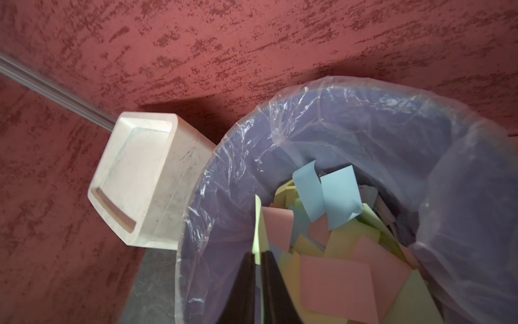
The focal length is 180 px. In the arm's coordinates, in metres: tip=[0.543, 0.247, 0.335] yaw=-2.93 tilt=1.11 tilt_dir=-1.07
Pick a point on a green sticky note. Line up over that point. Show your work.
Green sticky note: pixel (414, 308)
Going straight down, the gripper lands at: (320, 275)
Gap right in the picture ≈ 0.078 m
Gap up in the picture ≈ -0.025 m
Picture right, in the arm's axes = (cos(yaw), sin(yaw)) = (cos(-2.93), sin(-2.93)) = (-0.978, -0.210)
Picture up, in the arm's axes = (-sin(yaw), cos(yaw)) = (0.210, -0.978)
Move = gap right × picture right + gap up × picture up = 0.078 × (-0.978, -0.210) + (-0.025) × (0.210, -0.978) = (-0.082, 0.008) m
Target = tip + move = (0.543, 0.247) + (-0.082, 0.008) = (0.461, 0.255) m
Length of the move = √((-0.082)² + 0.008²) = 0.082 m
Lined up before the move (within 0.02 m)? 0.082 ≥ 0.02, so no
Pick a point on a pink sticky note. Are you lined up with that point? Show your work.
Pink sticky note: pixel (337, 293)
Going straight down, the gripper lands at: (320, 275)
Gap right in the picture ≈ 0.015 m
Gap up in the picture ≈ -0.015 m
Picture right, in the arm's axes = (cos(yaw), sin(yaw)) = (cos(-2.93), sin(-2.93)) = (-0.978, -0.210)
Picture up, in the arm's axes = (-sin(yaw), cos(yaw)) = (0.210, -0.978)
Move = gap right × picture right + gap up × picture up = 0.015 × (-0.978, -0.210) + (-0.015) × (0.210, -0.978) = (-0.018, 0.012) m
Target = tip + move = (0.543, 0.247) + (-0.018, 0.012) = (0.525, 0.259) m
Length of the move = √((-0.018)² + 0.012²) = 0.022 m
Lined up (within 0.02 m)? 0.022 ≥ 0.02, so no
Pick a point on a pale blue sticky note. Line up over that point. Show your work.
Pale blue sticky note: pixel (340, 190)
Going straight down, the gripper lands at: (320, 275)
Gap right in the picture ≈ 0.040 m
Gap up in the picture ≈ 0.093 m
Picture right, in the arm's axes = (cos(yaw), sin(yaw)) = (cos(-2.93), sin(-2.93)) = (-0.978, -0.210)
Picture up, in the arm's axes = (-sin(yaw), cos(yaw)) = (0.210, -0.978)
Move = gap right × picture right + gap up × picture up = 0.040 × (-0.978, -0.210) + 0.093 × (0.210, -0.978) = (-0.020, -0.099) m
Target = tip + move = (0.543, 0.247) + (-0.020, -0.099) = (0.523, 0.148) m
Length of the move = √((-0.020)² + (-0.099)²) = 0.101 m
Lined up before the move (within 0.02 m)? 0.101 ≥ 0.02, so no
